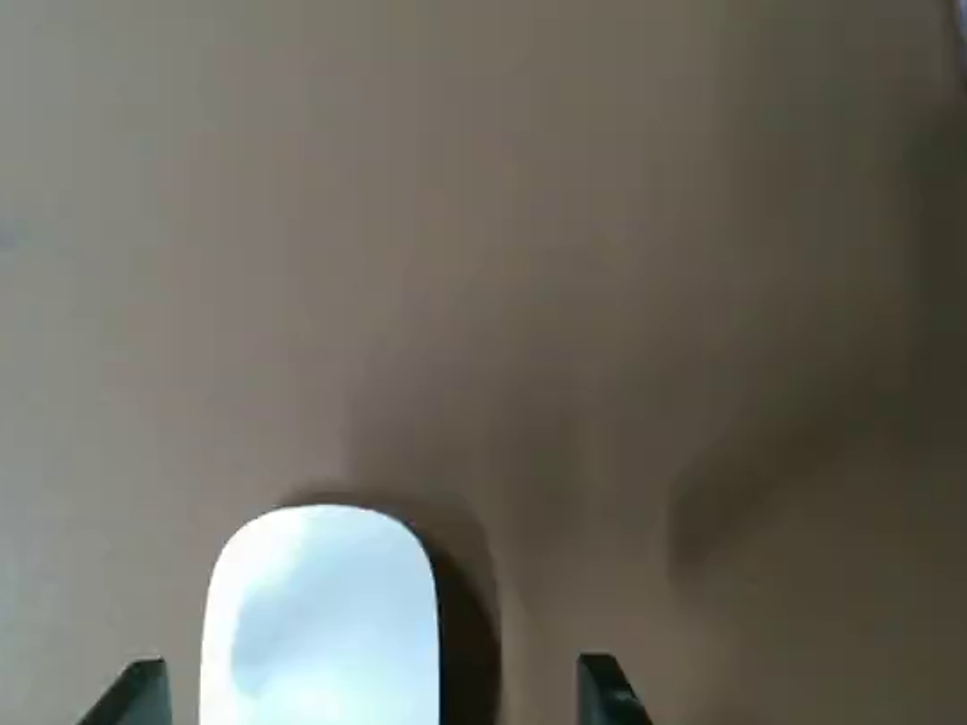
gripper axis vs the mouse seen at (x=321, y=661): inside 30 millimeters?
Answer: Yes.
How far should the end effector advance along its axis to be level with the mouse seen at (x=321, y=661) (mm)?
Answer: 8 millimeters.
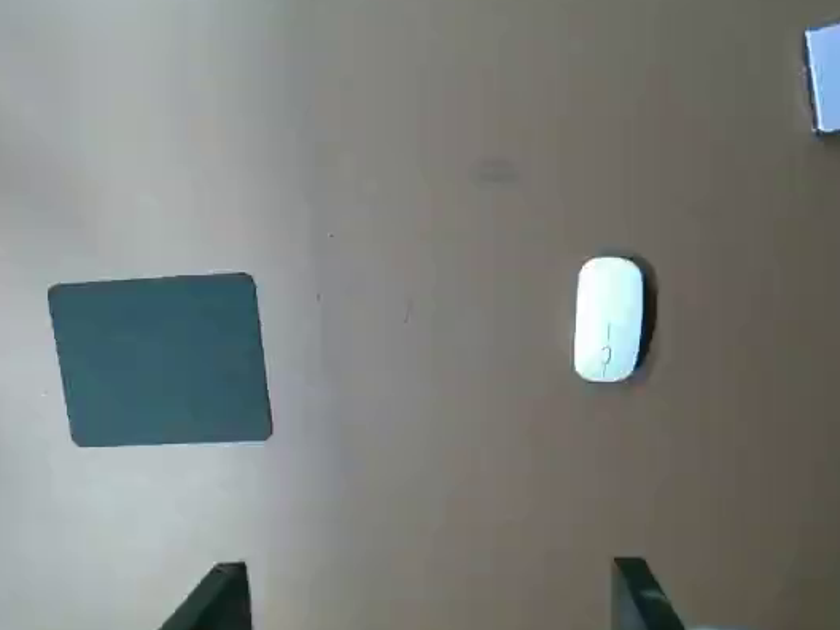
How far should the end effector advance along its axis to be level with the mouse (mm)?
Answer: 394 millimeters.
